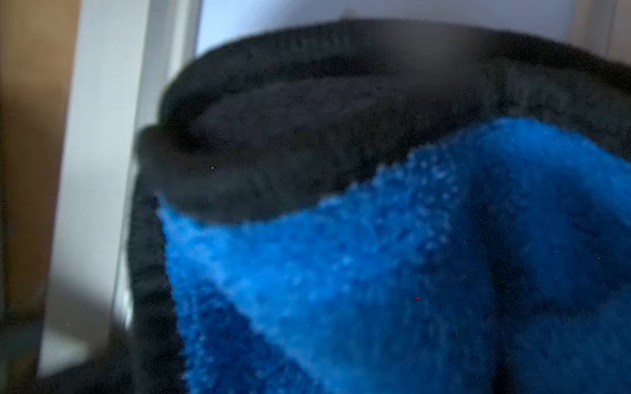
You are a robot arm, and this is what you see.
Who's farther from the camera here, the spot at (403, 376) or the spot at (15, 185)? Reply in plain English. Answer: the spot at (15, 185)
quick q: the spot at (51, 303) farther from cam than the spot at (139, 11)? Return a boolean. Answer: True
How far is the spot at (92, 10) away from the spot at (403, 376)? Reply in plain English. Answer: 0.130 metres or so.
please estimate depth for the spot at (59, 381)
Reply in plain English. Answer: 0.126 metres from the camera.
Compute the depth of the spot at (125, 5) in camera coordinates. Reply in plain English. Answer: 0.136 metres.
